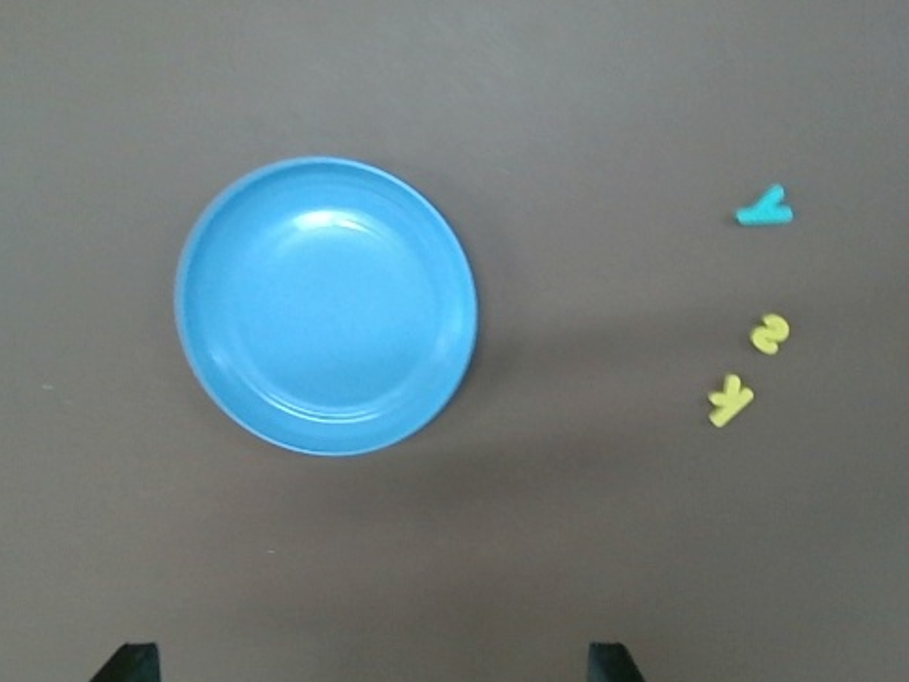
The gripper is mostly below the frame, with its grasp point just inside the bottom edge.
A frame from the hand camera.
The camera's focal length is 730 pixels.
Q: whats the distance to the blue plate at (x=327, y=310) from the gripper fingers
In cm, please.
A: 35 cm
